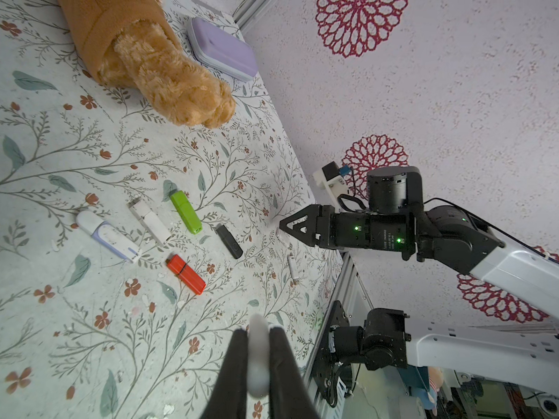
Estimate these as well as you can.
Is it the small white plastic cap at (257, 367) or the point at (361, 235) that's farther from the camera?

The point at (361, 235).

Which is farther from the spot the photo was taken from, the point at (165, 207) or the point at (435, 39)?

The point at (435, 39).

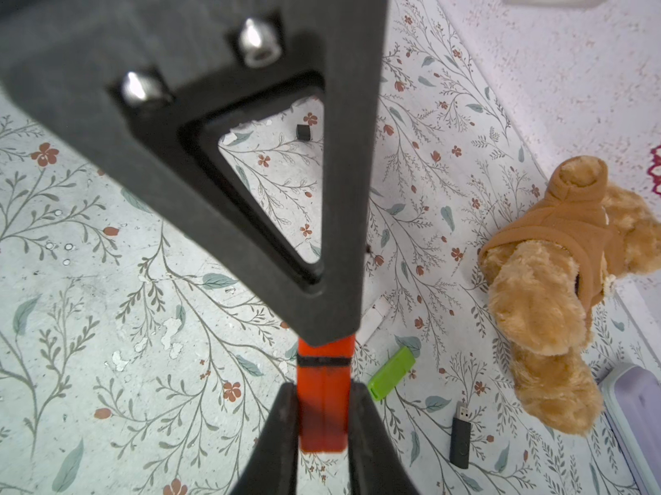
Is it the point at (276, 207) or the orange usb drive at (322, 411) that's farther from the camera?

The point at (276, 207).

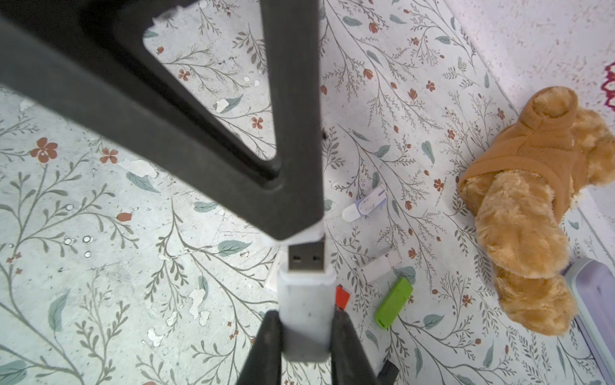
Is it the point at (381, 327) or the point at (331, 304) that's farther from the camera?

The point at (381, 327).

